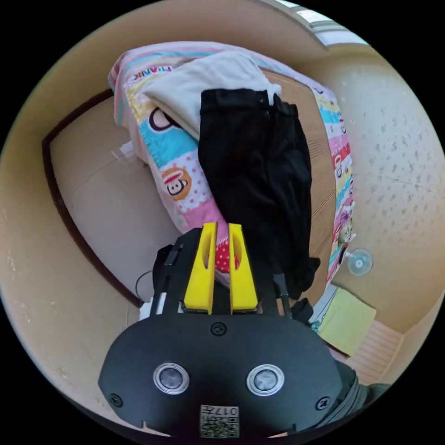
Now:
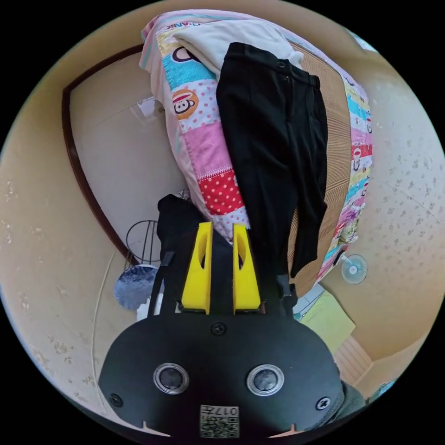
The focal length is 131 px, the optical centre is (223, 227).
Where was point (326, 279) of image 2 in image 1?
[336, 278]
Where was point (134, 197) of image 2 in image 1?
[137, 251]
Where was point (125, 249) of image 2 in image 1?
[136, 300]
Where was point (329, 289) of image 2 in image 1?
[342, 286]
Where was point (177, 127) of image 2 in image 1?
[174, 205]
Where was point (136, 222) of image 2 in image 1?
[142, 274]
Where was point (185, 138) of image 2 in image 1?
[185, 217]
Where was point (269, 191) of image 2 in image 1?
[269, 241]
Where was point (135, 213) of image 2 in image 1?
[140, 265]
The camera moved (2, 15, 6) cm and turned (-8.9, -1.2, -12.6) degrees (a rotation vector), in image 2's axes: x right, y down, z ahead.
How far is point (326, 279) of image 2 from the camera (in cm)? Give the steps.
Same point in image 1: (336, 278)
Lens distortion: too large to triangulate
Depth ≈ 206.2 cm
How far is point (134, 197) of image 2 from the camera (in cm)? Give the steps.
Same point in image 1: (137, 251)
Lens distortion: too large to triangulate
Depth ≈ 99.8 cm
